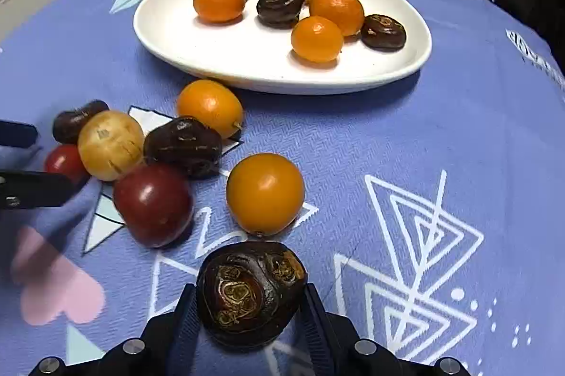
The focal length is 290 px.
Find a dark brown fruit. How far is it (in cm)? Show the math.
Location: (250, 285)
Edges: (252, 241), (252, 346)
Apparent size = 346 - 241 = 105 px
Physical size ≈ 4.2 cm
Depth = focal length * physical size / apparent size = 290 * 4.2 / 105 = 11.6 cm
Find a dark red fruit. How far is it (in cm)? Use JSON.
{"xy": [62, 160], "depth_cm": 14.8}
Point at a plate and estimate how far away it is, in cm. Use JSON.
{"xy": [247, 55], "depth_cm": 19.7}
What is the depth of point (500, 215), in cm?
14.1
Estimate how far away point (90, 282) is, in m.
0.139
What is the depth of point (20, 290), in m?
0.136
